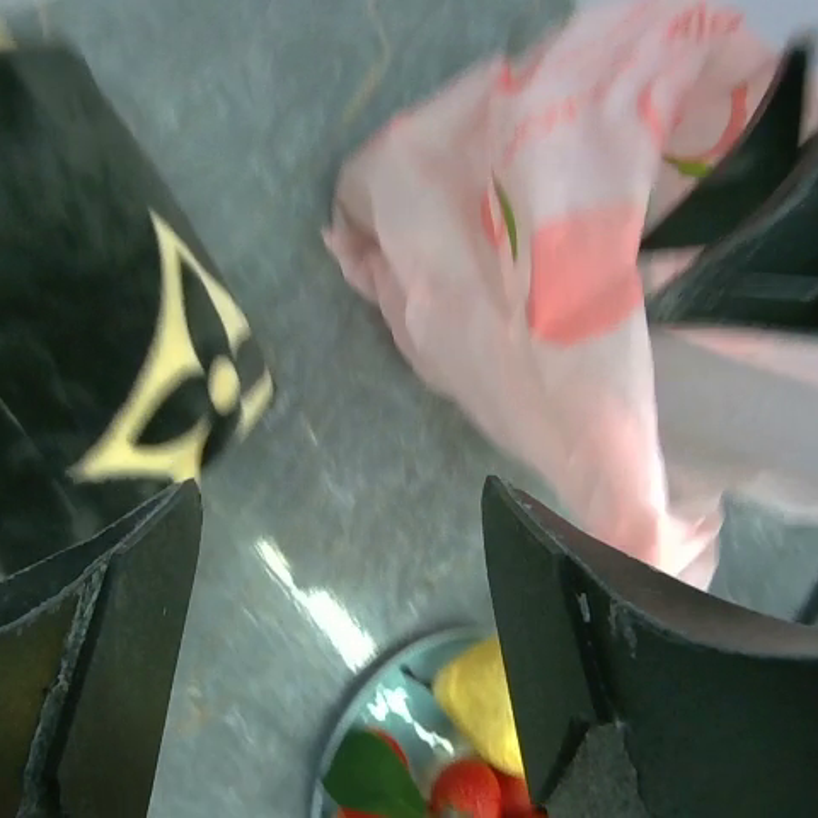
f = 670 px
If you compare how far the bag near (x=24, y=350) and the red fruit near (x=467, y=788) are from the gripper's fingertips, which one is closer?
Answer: bag
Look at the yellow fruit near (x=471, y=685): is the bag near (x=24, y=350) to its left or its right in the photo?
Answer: left
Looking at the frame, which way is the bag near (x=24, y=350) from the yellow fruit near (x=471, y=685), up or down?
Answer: up
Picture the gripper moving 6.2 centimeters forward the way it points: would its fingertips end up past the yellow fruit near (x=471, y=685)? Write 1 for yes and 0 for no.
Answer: 1
